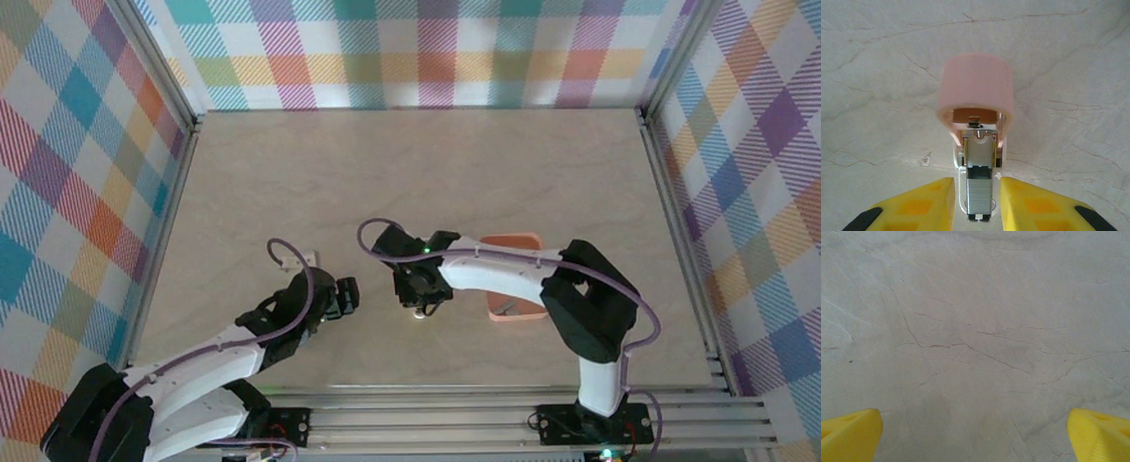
Operator: Pick the farther one: the opened stapler @ column 975, row 92 or the staples @ column 979, row 198. Answer in a sentence.
Robot: It's the staples.
Operator: please estimate depth for the surface at column 1115, row 13
Answer in a sentence.
Robot: The depth is 101 millimeters.
Operator: camera to the surface at column 944, row 130 distance pls
Tell me briefly.
Robot: Maybe 122 millimeters.
Operator: What is the true 3D distance from the opened stapler @ column 975, row 92 to the surface at column 1053, row 153? Tell me briefly.
Robot: About 92 millimeters, straight-line.
